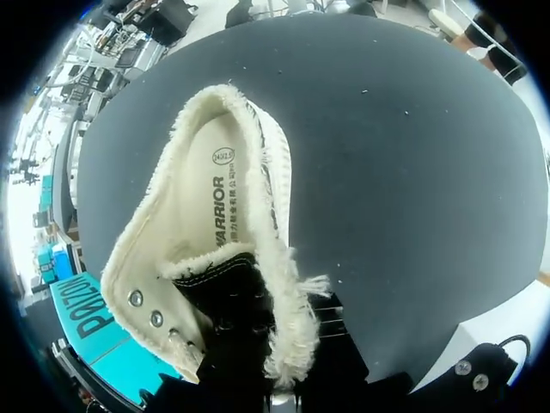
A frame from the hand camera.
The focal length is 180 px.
distance from camera to point (x=430, y=208)? Report lengths in centimeters. Leave out the unit.
Answer: 10.8
Measure point (x=343, y=74) to point (x=144, y=120), straight line. Report lengths in centimeters. Leave out the unit.
Answer: 22.8
camera to point (x=343, y=74) distance pls
Report lengths in centimeters. Leave out the unit.
Answer: 11.2
If I'm looking through this camera, how far away is point (x=318, y=69)? Report lengths in centimeters. Leave out the unit.
Answer: 11.6
